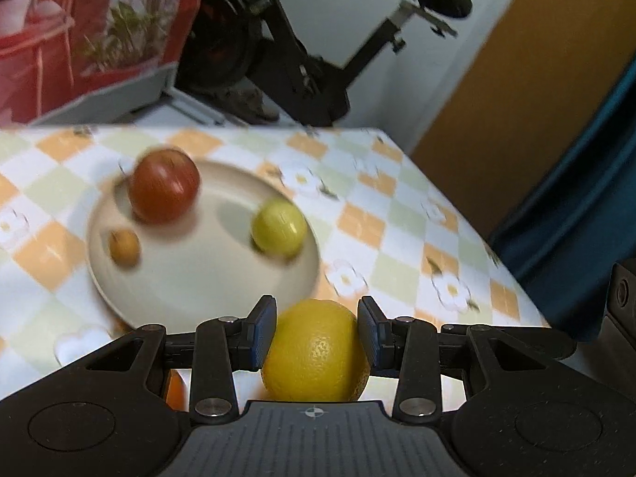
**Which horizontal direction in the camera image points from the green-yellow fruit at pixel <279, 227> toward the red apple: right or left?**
Left

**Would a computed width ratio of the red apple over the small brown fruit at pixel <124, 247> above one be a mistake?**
No

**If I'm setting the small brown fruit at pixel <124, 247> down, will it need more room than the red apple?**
No

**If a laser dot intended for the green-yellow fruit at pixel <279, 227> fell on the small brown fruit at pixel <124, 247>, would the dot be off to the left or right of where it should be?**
Left

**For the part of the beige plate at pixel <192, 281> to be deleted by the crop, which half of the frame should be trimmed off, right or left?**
Left

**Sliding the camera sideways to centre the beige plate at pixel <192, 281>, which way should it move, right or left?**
Left

